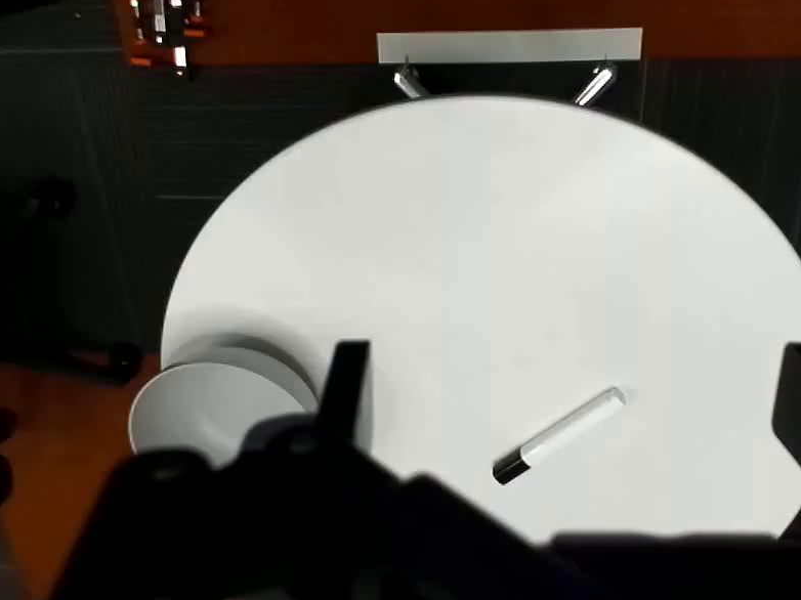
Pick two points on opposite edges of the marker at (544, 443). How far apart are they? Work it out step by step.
Actual size: about 14.0 cm
Endpoints: (494, 477), (622, 392)
Size in pixels = sqrt((622 - 494)^2 + (477 - 392)^2) = 154 px
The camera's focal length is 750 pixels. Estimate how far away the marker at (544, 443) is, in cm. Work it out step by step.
Depth = focal length * actual size / size in pixels = 750 * 14.0 / 154 = 68.2 cm
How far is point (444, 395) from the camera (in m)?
0.680
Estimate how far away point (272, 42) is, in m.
1.324
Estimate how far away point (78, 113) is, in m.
1.427
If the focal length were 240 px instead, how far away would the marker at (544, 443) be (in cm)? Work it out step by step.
Depth = focal length * actual size / size in pixels = 240 * 14.0 / 154 = 21.8 cm
